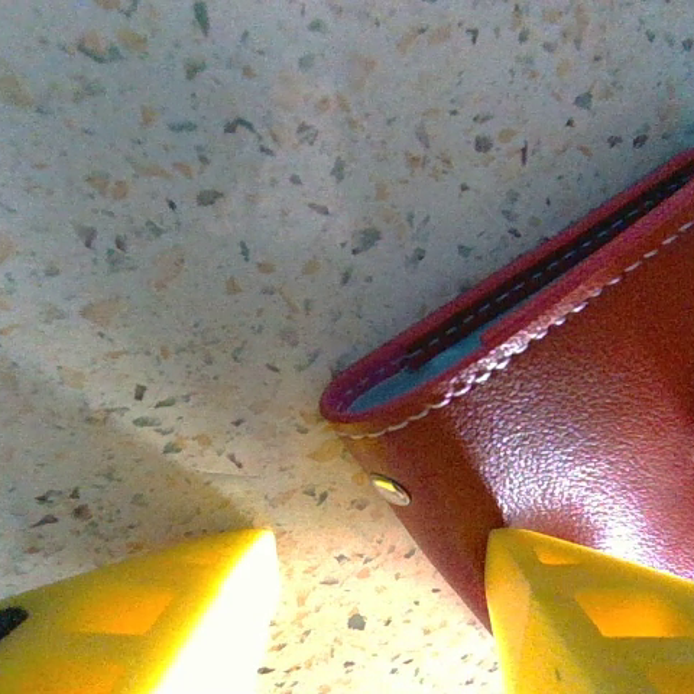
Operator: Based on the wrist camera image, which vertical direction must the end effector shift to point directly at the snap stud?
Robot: up
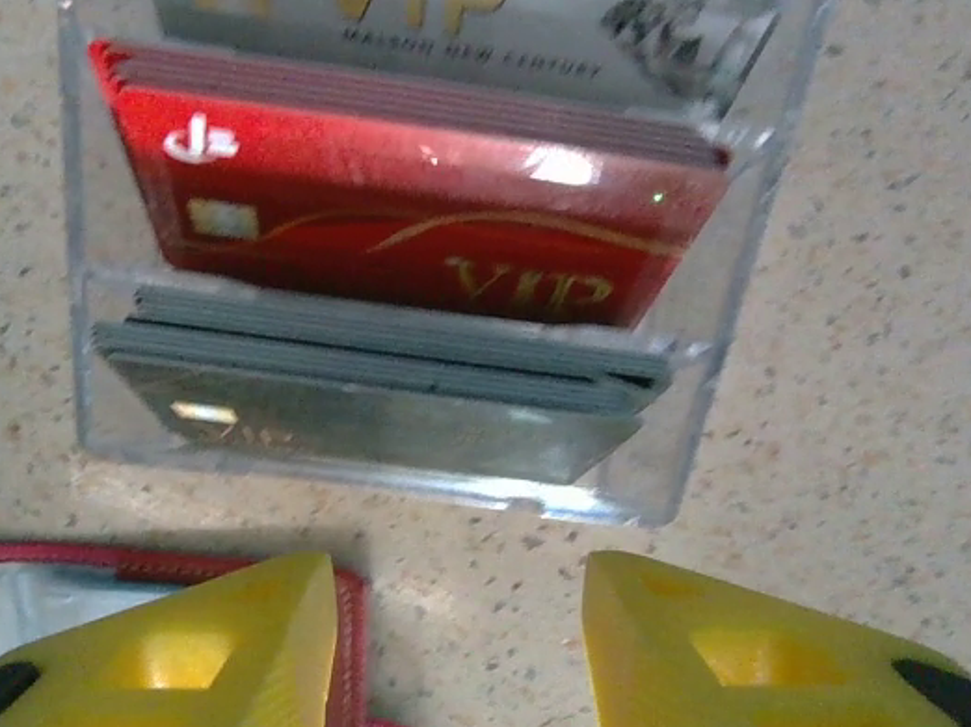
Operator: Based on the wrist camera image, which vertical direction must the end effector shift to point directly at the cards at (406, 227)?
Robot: up
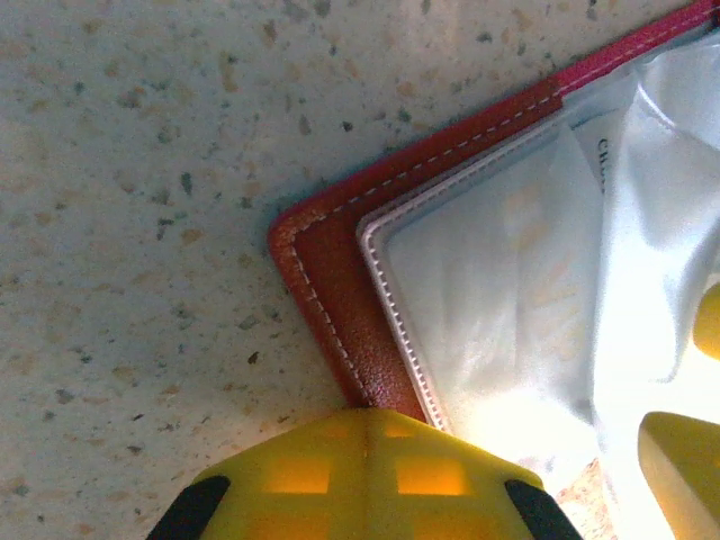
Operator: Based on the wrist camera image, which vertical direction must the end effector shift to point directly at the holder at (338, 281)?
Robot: up
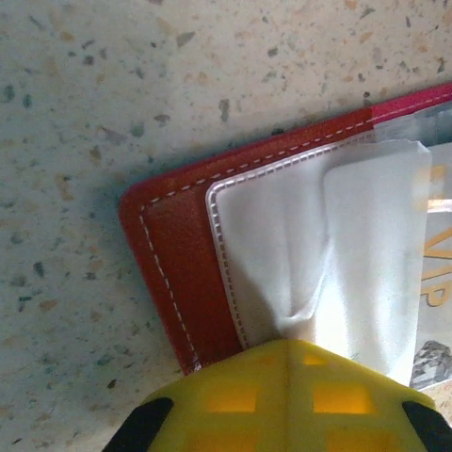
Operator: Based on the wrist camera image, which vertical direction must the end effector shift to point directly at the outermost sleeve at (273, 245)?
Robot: up
